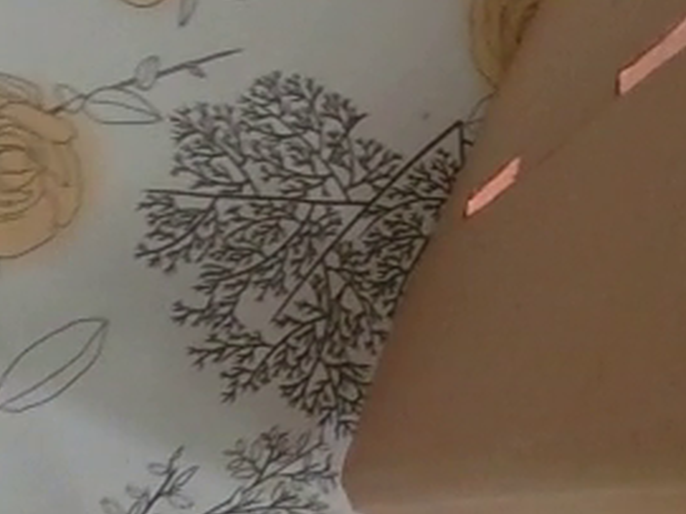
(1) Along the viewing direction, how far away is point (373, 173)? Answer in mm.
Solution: 170mm
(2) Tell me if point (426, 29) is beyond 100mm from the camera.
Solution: yes
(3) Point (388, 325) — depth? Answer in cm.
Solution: 16.5cm
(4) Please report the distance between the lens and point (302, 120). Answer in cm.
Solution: 16.8cm
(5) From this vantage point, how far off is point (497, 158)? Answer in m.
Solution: 0.156m
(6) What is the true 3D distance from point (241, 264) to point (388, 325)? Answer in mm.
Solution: 27mm
